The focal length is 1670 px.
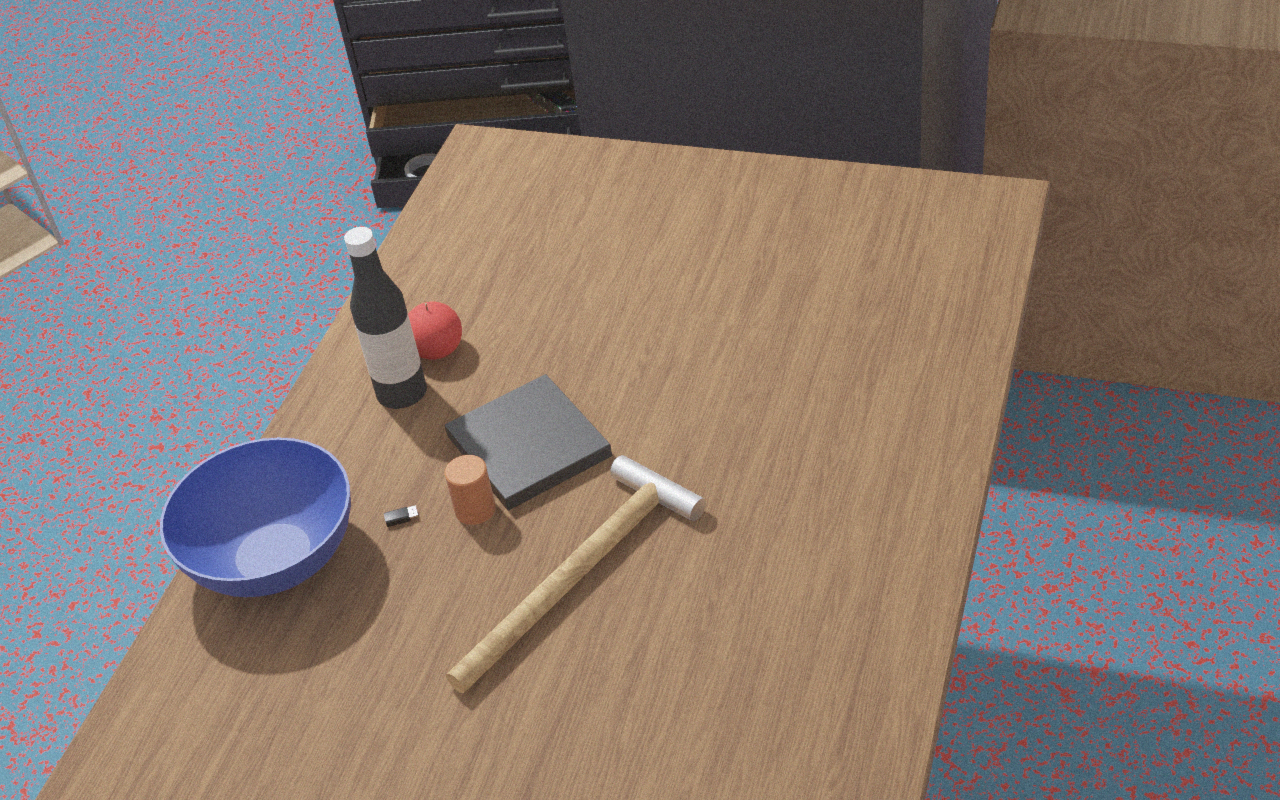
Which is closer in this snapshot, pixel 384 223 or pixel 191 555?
pixel 191 555

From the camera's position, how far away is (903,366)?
1.889 m

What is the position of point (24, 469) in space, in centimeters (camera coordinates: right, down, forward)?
(-115.4, 13.0, 313.2)

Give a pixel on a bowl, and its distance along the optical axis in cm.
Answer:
(257, 516), 181.2 cm

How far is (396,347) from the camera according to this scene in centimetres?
186.2

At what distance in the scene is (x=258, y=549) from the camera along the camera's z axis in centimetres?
178.3

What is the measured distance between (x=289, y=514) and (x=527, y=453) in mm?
266

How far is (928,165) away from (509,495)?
105.0 centimetres

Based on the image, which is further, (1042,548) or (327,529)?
(1042,548)

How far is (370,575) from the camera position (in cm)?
174.6

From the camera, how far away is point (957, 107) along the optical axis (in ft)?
9.144

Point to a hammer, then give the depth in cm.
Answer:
(579, 564), 169.8 cm

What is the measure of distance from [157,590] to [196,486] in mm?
1181

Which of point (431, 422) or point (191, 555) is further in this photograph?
point (431, 422)

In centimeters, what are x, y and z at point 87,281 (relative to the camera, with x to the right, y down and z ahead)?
(-116.5, -25.0, 352.3)

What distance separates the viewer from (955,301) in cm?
195.8

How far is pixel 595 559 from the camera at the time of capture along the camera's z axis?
1.710 metres

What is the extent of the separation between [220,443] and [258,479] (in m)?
1.365

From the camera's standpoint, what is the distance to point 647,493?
1756 millimetres
